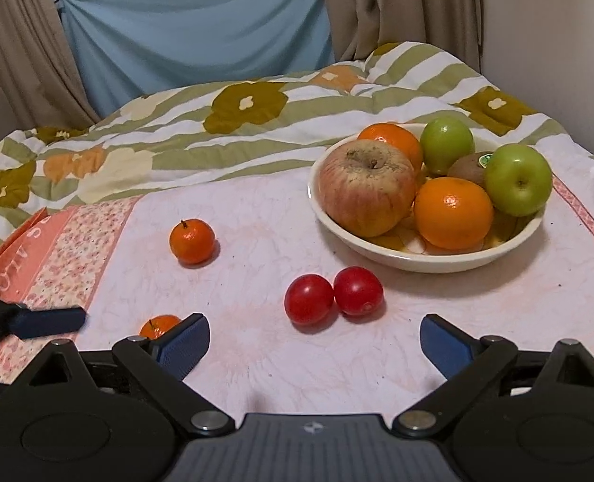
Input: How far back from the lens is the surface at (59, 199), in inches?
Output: It's roughly 33.4 in from the lens.
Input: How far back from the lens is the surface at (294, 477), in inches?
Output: It's roughly 1.7 in from the lens.
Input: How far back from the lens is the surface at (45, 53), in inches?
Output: It's roughly 41.8 in from the lens.
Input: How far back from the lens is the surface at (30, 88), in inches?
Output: It's roughly 44.9 in from the lens.
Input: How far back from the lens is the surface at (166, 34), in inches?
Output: It's roughly 49.6 in from the lens.
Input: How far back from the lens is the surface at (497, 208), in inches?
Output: It's roughly 8.8 in from the lens.
